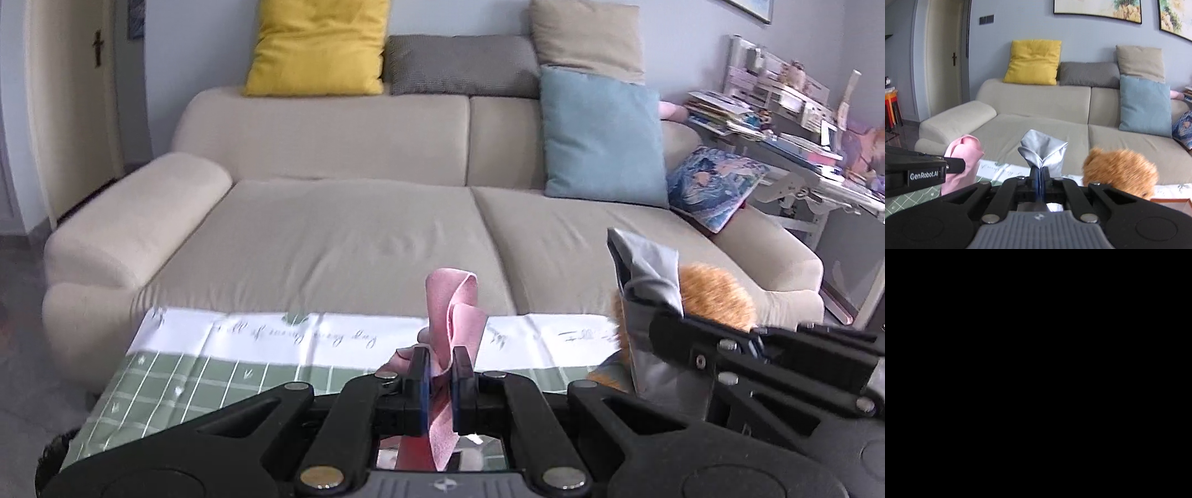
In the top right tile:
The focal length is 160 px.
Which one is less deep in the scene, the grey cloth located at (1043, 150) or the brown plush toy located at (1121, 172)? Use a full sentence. Of the brown plush toy located at (1121, 172) and the grey cloth located at (1043, 150), the one nearer the lens is the grey cloth.
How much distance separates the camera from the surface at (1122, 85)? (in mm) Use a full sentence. From the lens, the surface at (1122, 85) is about 1087 mm away.
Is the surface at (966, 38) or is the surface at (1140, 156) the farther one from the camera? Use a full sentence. As for the surface at (966, 38) and the surface at (1140, 156), the farther away is the surface at (966, 38).
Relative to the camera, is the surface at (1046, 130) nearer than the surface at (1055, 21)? yep
